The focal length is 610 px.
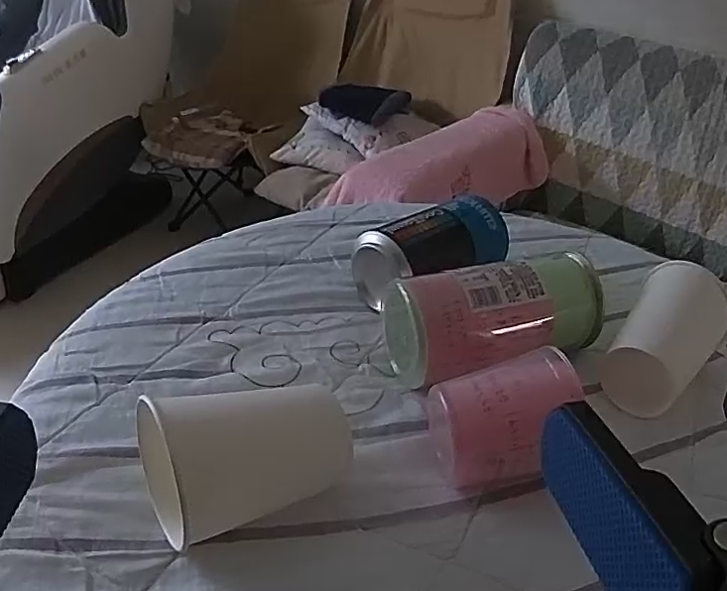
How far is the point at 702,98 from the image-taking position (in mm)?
1177

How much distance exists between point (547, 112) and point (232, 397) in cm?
129.9

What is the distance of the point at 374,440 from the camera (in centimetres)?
33.0

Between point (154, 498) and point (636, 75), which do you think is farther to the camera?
point (636, 75)

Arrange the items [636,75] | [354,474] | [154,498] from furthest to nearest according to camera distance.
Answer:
[636,75] → [354,474] → [154,498]

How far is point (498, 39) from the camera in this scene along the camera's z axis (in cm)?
150.4

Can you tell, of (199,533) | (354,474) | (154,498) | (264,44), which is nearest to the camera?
(199,533)

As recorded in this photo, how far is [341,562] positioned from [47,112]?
1607 millimetres

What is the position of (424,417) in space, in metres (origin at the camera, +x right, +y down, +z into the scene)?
(0.036, 0.071, 0.348)

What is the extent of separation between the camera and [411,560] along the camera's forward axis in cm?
26.3

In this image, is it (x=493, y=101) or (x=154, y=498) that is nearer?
(x=154, y=498)

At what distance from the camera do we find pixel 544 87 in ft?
4.501

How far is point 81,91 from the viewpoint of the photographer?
1.584 m

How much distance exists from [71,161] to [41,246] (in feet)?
0.933

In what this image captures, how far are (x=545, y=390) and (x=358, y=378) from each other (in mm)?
130

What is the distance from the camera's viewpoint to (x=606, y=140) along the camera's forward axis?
4.274ft

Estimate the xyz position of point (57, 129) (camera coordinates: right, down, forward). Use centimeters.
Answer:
(-86.6, -46.4, 153.2)

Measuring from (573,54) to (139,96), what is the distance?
1.392m

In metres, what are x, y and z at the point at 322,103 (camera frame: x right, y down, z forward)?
(-0.101, -0.502, 1.546)

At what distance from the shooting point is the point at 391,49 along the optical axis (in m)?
1.715

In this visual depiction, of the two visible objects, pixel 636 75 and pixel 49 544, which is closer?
pixel 49 544

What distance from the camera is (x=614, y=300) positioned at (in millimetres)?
451

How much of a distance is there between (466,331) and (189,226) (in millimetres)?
1895
